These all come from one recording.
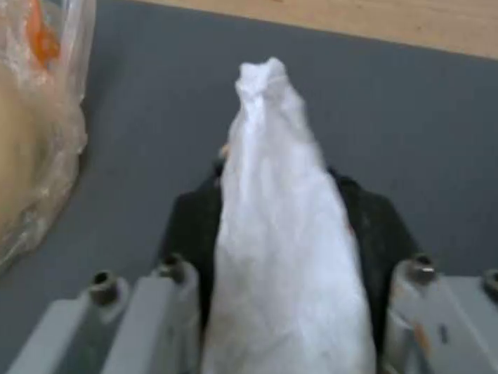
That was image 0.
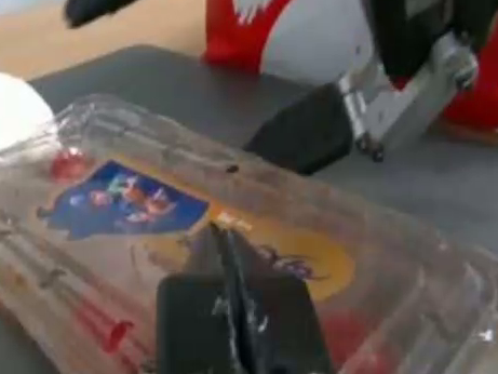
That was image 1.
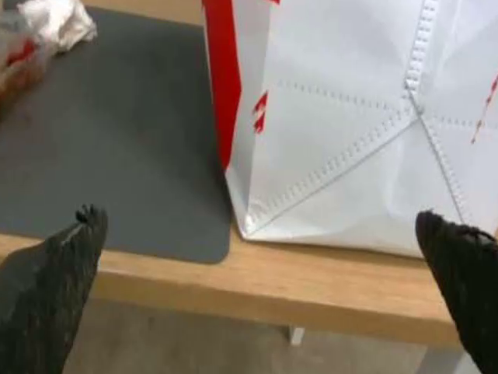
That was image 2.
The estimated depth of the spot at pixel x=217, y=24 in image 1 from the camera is 0.455 m.
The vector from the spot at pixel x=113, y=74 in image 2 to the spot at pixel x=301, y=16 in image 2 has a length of 0.283 m.
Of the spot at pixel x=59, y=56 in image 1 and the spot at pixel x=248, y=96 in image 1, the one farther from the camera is the spot at pixel x=59, y=56 in image 1.
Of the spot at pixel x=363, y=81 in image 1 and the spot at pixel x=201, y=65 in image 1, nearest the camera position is the spot at pixel x=363, y=81 in image 1.
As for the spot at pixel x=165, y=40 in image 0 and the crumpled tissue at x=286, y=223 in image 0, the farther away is the spot at pixel x=165, y=40 in image 0.
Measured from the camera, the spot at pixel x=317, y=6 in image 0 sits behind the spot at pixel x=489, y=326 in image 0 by 0.124 m.
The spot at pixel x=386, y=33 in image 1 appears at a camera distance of 0.187 m.
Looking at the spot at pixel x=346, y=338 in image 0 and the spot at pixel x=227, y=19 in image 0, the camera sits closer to the spot at pixel x=346, y=338 in image 0.
